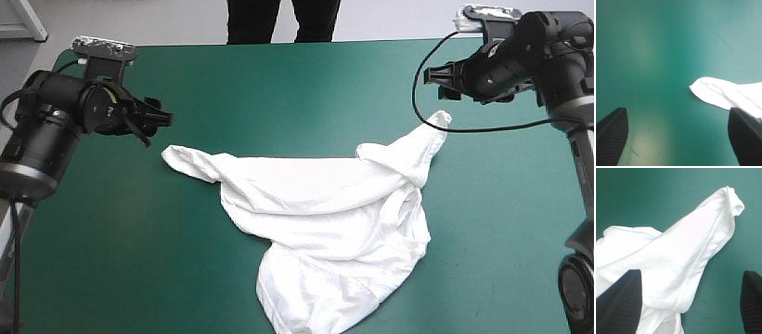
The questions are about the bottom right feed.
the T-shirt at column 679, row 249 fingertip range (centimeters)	18
